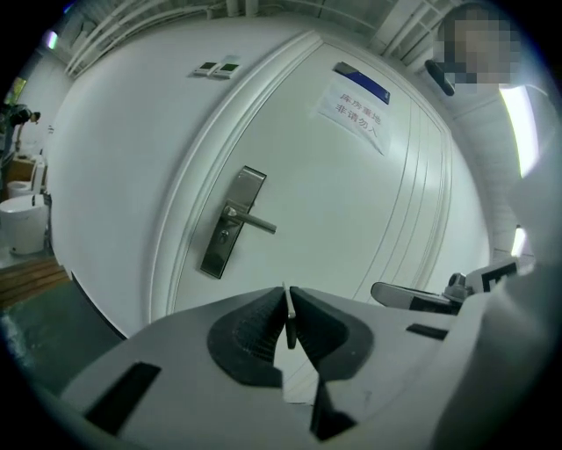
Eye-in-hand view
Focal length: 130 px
Q: what depth is the door lock at (232, 225) at
Round it.
A: 14 in
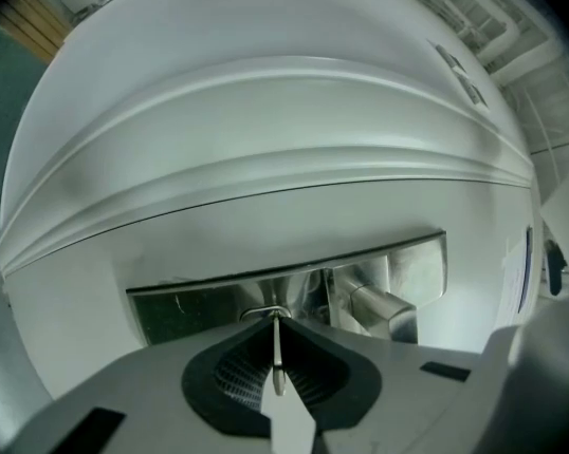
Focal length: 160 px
Q: what depth is the door lock at (176, 307) at
Round it.
A: 4 in
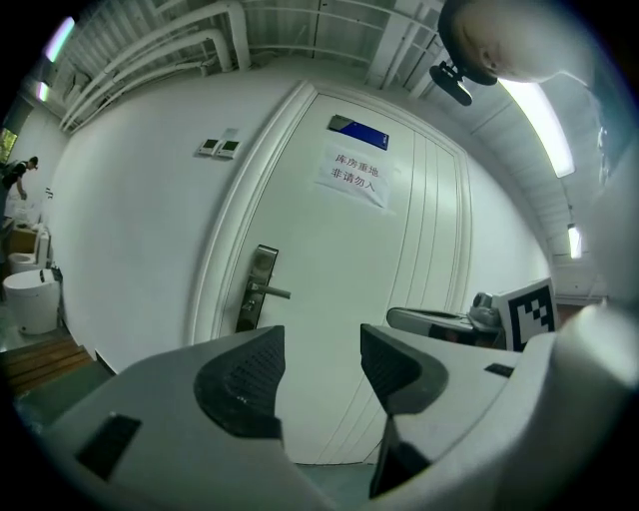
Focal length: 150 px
Q: what depth is point (215, 136) at
Round it.
A: 20 in
